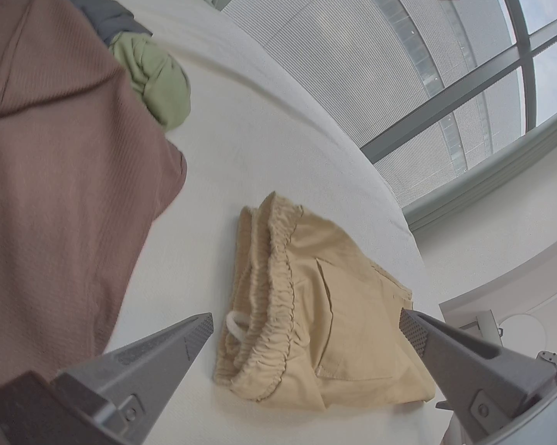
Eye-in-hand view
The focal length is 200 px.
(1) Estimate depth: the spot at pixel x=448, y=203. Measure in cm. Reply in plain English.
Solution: The z-distance from the camera to the spot at pixel x=448, y=203 is 147.3cm.
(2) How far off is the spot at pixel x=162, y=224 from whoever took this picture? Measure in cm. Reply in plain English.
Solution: In camera coordinates, the spot at pixel x=162, y=224 has a depth of 14.5cm.
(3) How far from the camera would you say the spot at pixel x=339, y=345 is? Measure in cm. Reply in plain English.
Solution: Seen from the camera, the spot at pixel x=339, y=345 lies at a depth of 14.7cm.
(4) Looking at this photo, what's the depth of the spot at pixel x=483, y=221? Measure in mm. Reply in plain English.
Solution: The depth of the spot at pixel x=483, y=221 is 1314mm.
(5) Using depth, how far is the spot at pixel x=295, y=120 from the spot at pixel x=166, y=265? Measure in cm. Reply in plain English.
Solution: Going straight from the spot at pixel x=295, y=120 to the spot at pixel x=166, y=265 covers 47.4cm.
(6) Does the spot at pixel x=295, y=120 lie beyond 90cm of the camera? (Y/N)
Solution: N.
